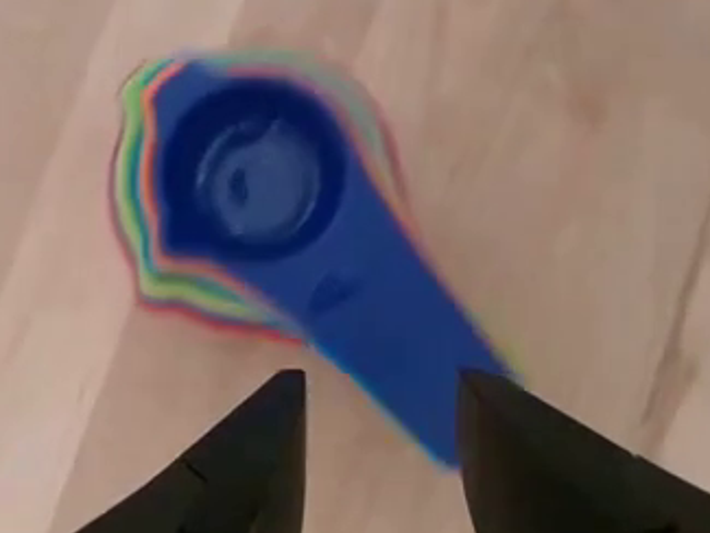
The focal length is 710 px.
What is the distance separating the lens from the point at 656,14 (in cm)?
27.2

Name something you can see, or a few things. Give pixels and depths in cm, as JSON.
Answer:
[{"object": "blue handle", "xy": [413, 341], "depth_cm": 18.6}]

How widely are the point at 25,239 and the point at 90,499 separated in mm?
96

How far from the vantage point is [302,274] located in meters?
0.183

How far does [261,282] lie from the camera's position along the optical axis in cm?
18.3

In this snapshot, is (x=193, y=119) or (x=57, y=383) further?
(x=57, y=383)

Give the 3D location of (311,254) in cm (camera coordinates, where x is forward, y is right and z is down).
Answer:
(18.3, -1.2, -0.3)

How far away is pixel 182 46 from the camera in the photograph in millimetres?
262

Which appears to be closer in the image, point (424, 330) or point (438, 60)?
point (424, 330)

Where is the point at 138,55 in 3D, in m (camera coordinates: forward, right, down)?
(0.261, -0.081, -0.078)

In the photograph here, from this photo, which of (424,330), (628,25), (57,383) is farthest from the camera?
(628,25)

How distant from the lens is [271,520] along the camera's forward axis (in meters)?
0.072

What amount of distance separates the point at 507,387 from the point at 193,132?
0.408 feet

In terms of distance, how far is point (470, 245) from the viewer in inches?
10.20

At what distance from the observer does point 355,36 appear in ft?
0.872

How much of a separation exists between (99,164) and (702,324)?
226 millimetres

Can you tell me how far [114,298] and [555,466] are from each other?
208mm

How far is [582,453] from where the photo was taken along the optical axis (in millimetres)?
76
